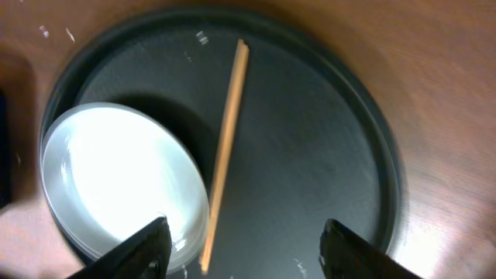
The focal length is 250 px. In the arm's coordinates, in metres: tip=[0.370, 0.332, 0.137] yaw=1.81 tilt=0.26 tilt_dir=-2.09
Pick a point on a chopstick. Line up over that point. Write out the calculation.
Chopstick: pixel (235, 91)
Spot straight below the gripper: (275, 138)
Gap right in the picture ~ -0.037 m
Gap up in the picture ~ 0.041 m
Picture right, in the arm's axes = (cos(yaw), sin(yaw)) = (cos(1.81), sin(1.81)) = (-0.237, 0.972)
Picture up, in the arm's axes = (-sin(yaw), cos(yaw)) = (-0.972, -0.237)
Move = gap right * picture right + gap up * picture up = -0.037 * (-0.237, 0.972) + 0.041 * (-0.972, -0.237) = (-0.031, -0.046) m
Target = tip + move = (0.370, 0.332) + (-0.031, -0.046) = (0.339, 0.286) m
Length of the move = sqrt((-0.031)**2 + (-0.046)**2) = 0.055 m
Lined up already (within 0.02 m)? 0.055 >= 0.02, so no
